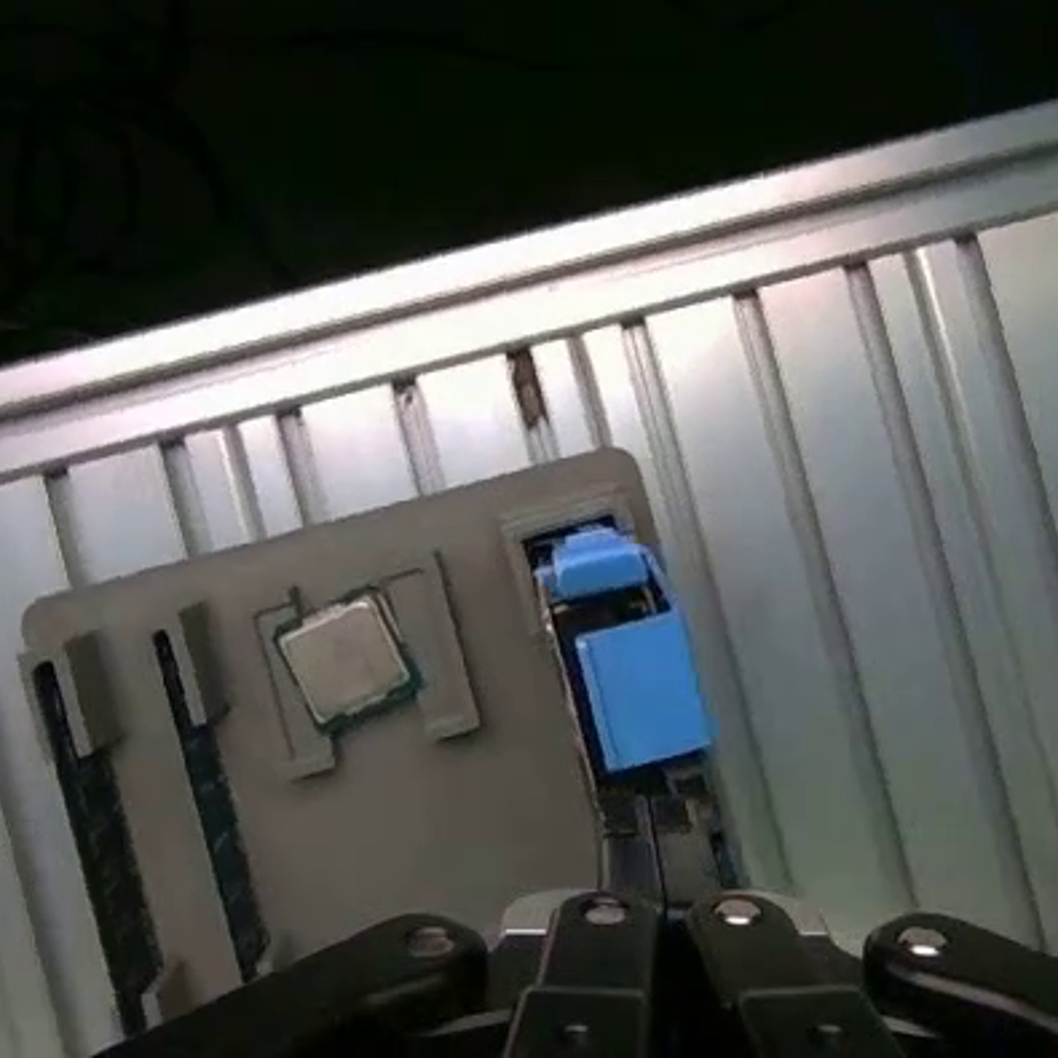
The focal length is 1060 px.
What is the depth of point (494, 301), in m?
0.359
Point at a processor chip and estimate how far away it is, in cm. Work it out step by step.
Position in the image: (352, 668)
Edge pixels: (324, 610), (374, 714)
Size in the image = sqrt((374 - 324)**2 + (714 - 610)**2) = 115 px
Real size ~ 3.6 cm
Depth = focal length * real size / size in the image = 1060 * 3.6 / 115 = 33.2 cm
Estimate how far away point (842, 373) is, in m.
0.363
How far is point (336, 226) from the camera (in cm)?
115.7
